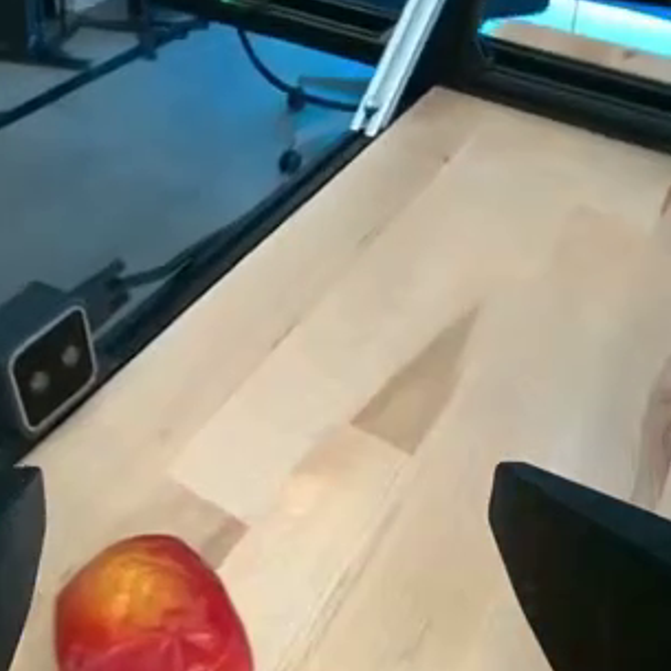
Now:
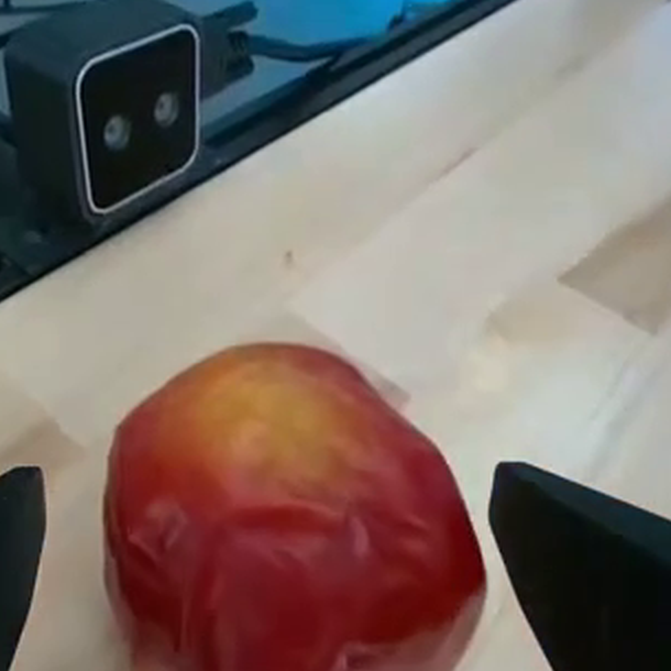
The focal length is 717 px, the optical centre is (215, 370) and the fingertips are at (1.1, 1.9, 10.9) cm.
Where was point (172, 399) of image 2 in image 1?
[82, 581]
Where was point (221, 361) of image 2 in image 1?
[105, 557]
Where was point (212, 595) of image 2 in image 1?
out of view
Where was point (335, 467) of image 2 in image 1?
[164, 614]
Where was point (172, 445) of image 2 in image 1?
[81, 610]
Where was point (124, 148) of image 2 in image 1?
[45, 388]
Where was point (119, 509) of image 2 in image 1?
[57, 647]
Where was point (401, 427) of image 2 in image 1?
[204, 582]
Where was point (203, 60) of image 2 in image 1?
[91, 319]
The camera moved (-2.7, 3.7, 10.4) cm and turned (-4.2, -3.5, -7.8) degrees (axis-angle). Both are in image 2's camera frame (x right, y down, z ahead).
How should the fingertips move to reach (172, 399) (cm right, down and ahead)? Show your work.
Same point in image 1: (82, 581)
Lens distortion: small
Corrected for the turn = (82, 581) rotated by (4.2, 3.5, 7.8) degrees = (106, 507)
Disparity in y = 507 − 399 = 108 px
Pixels from centre = 507 − 370 = 137 px
Depth = (focal length × move down − pixels from centre × move ahead) ÷ disparity = (717 × 3.7 − 137 × 10.4) ÷ 108 = (2652.9 − 1424.8) ÷ 108 = 1228.1 ÷ 108 = 11.4 cm
Right of the camera = (x − centre x) × depth ÷ focal length = (172 − 215) × 11.4 ÷ 717 = -0.7 cm
Down from the camera = (y − centre y) × depth ÷ focal length = (399 − 370) × 11.4 ÷ 717 = 0.5 cm
Offset = (right, down, depth) − fingertips = (-0.7, 0.5, 11.4) − (1.1, 1.9, 10.9) = (-1.8, -1.4, 0.5) cm
Would the fingertips close on that exact spot? maybe
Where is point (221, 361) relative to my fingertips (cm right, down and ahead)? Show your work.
Same point in image 1: (105, 557)
Lens distortion: small
Corrected for the turn = (105, 557) rotated by (4.2, 3.5, 7.8) degrees = (131, 487)
Disparity in y = 487 − 361 = 126 px
Pixels from centre = 487 − 370 = 117 px
Depth = (focal length × move down − pixels from centre × move ahead) ÷ disparity = (717 × 3.7 − 117 × 10.4) ÷ 126 = (2652.9 − 1216.8) ÷ 126 = 1436.1 ÷ 126 = 11.4 cm
Right of the camera = (x − centre x) × depth ÷ focal length = (221 − 215) × 11.4 ÷ 717 = 0.1 cm
Down from the camera = (y − centre y) × depth ÷ focal length = (361 − 370) × 11.4 ÷ 717 = -0.1 cm
Offset = (right, down, depth) − fingertips = (0.1, -0.1, 11.4) − (1.1, 1.9, 10.9) = (-1.0, -2.0, 0.5) cm
Would the fingertips close on that exact spot? maybe
